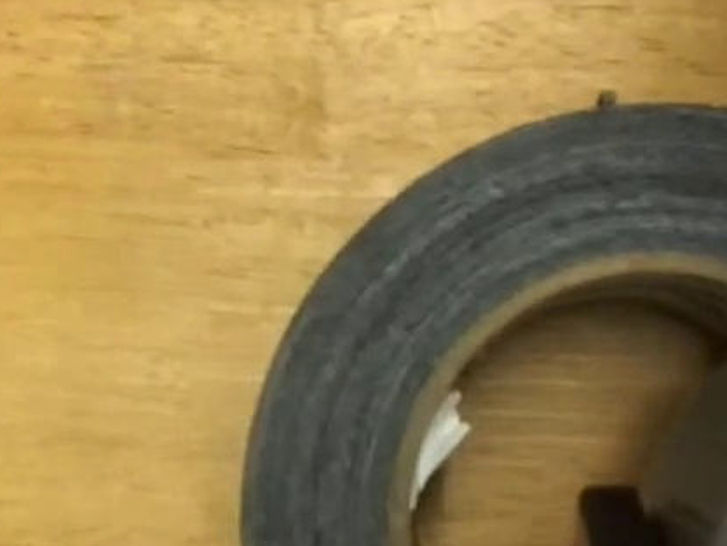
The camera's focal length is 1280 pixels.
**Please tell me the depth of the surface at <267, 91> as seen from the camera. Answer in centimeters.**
25.0 centimeters.

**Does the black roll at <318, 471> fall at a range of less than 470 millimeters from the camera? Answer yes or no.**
Yes.

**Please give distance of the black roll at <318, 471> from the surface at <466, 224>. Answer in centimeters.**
4.4 centimeters.

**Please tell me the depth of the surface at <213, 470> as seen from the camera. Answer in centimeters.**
24.3 centimeters.

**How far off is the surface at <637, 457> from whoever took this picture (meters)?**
0.240 meters.

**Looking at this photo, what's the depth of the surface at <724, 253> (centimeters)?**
19.5 centimeters.

